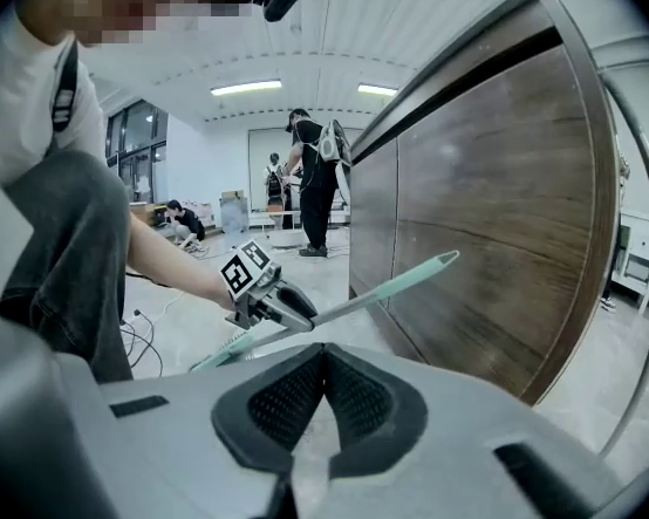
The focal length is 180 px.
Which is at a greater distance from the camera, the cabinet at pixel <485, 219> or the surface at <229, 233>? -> surface at <229, 233>
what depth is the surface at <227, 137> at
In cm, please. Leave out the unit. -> 376.9
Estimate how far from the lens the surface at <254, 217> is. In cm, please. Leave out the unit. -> 445.4
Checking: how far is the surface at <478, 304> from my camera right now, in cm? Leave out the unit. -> 19.6
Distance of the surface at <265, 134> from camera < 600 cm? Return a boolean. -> True
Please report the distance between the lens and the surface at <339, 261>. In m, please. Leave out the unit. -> 1.669
